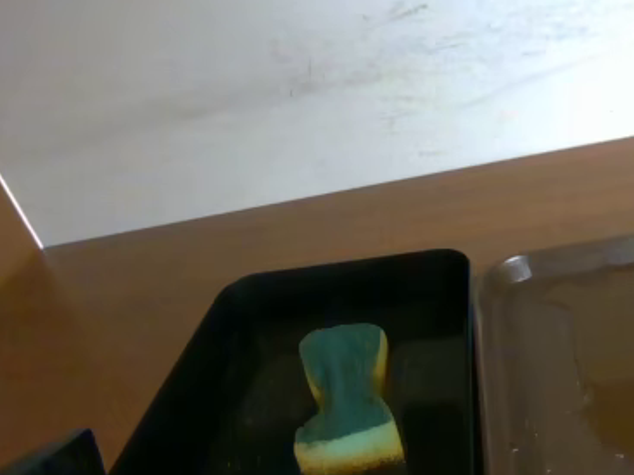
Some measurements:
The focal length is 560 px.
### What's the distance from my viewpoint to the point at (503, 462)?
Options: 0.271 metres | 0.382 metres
0.271 metres

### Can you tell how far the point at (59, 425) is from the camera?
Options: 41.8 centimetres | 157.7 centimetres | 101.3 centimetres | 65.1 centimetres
41.8 centimetres

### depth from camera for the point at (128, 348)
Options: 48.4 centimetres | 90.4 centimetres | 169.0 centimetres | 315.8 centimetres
48.4 centimetres

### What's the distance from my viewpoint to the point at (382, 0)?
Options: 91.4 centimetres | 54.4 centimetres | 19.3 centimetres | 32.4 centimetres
54.4 centimetres

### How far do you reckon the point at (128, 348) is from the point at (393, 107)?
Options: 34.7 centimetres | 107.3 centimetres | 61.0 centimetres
34.7 centimetres

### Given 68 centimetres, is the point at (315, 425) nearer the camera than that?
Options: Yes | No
Yes

